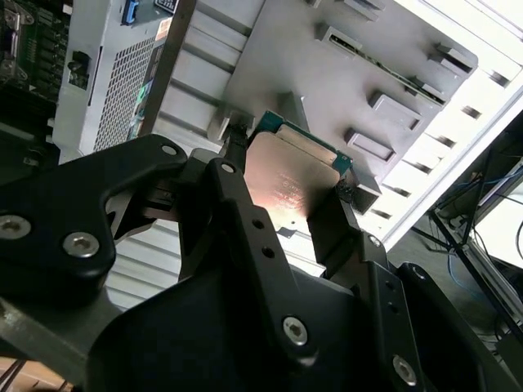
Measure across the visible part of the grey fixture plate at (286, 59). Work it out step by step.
Physical size ~ 21.6 cm
Edge pixels: (256, 23), (434, 117)
Apparent size = sqrt((434 - 256)**2 + (117 - 23)**2) = 201 px
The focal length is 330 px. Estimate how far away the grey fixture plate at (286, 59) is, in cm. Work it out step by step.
Distance from the camera = focal length * physical size / apparent size = 330 * 21.6 / 201 = 35.5 cm
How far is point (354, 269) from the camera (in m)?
0.105
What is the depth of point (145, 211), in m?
0.102
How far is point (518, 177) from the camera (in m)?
1.214
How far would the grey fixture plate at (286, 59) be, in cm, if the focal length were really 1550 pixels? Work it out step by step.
Distance from the camera = focal length * physical size / apparent size = 1550 * 21.6 / 201 = 166.6 cm
